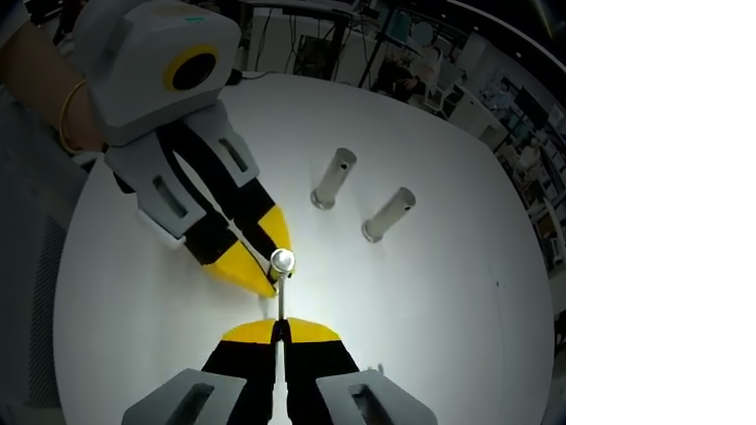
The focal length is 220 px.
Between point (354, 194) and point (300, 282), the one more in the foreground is point (300, 282).
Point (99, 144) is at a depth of 4.4 in.
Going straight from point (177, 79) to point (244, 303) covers 6.0 in.
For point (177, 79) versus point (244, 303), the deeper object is point (244, 303).
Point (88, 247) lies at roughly 5.7 in from the camera.
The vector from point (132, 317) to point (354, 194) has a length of 9.9 in.
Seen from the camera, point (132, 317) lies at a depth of 5.0 in.
